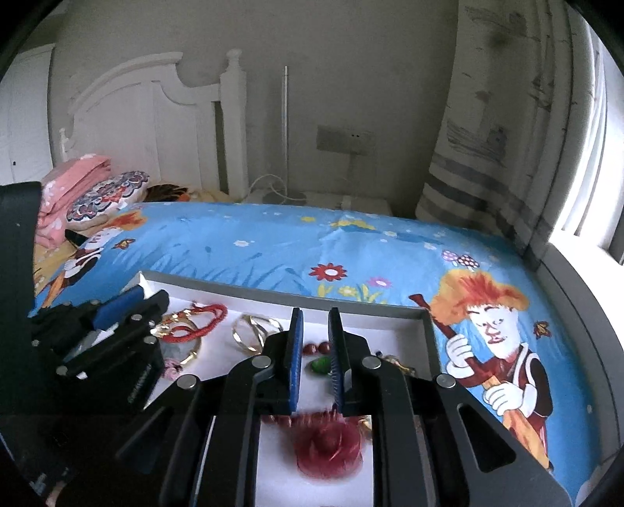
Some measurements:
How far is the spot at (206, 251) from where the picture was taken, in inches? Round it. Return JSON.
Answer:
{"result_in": 12}
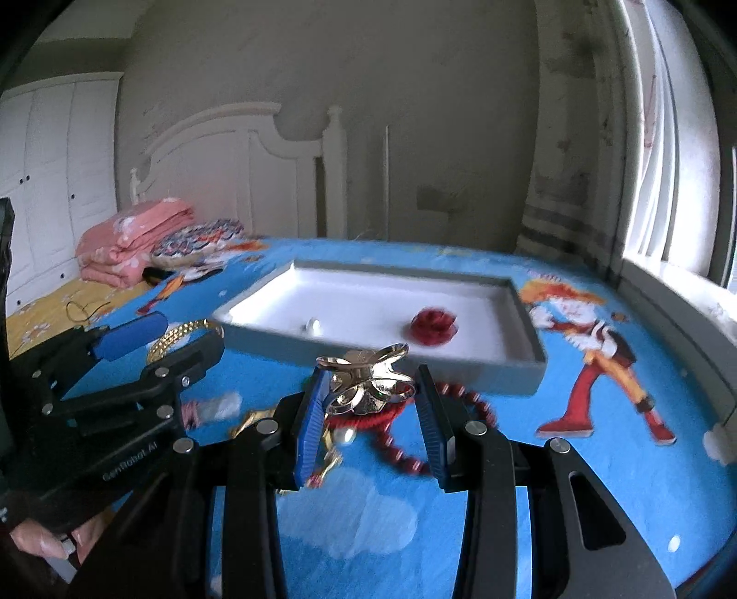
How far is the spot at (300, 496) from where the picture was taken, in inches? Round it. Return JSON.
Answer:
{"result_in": 5}
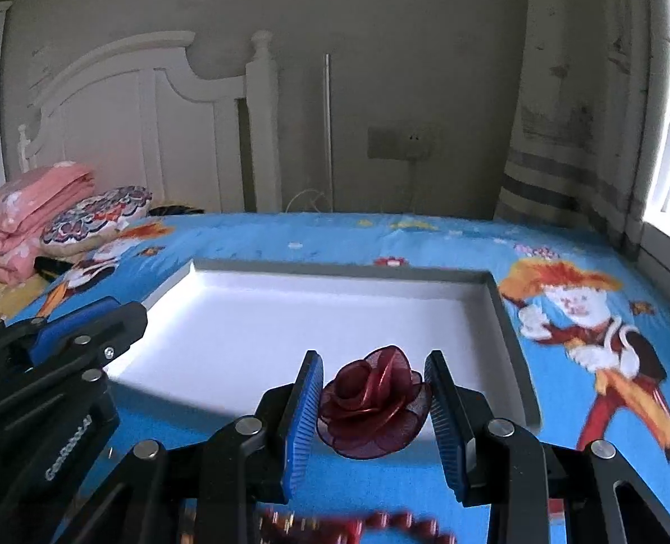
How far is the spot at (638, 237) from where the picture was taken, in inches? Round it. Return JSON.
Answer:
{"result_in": 13}
